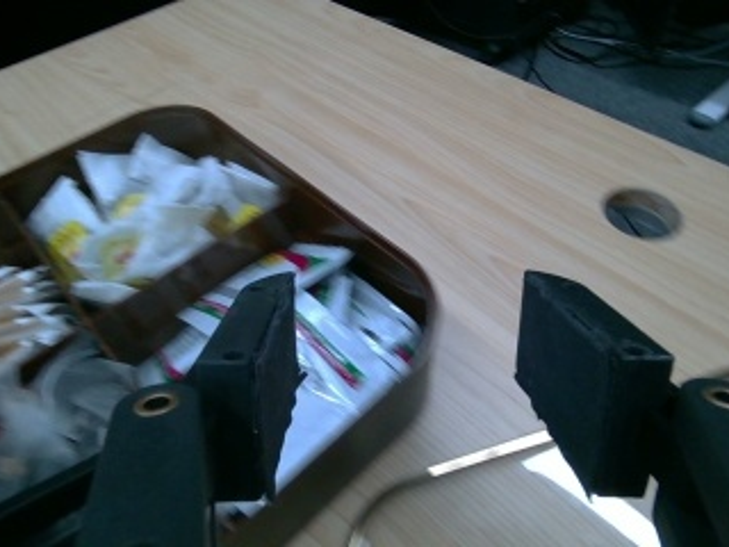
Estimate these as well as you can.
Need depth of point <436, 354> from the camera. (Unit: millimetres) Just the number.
270
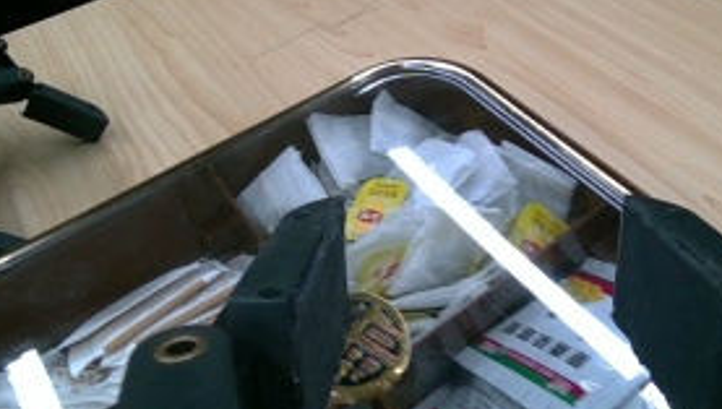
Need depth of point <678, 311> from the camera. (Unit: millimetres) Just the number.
77
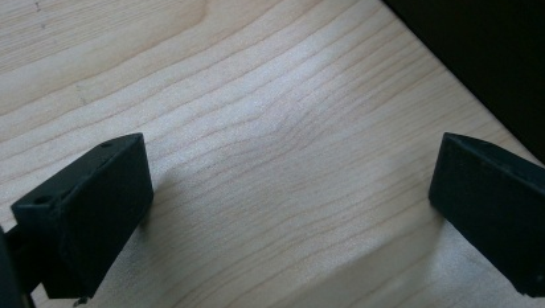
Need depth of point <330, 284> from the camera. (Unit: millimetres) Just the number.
86
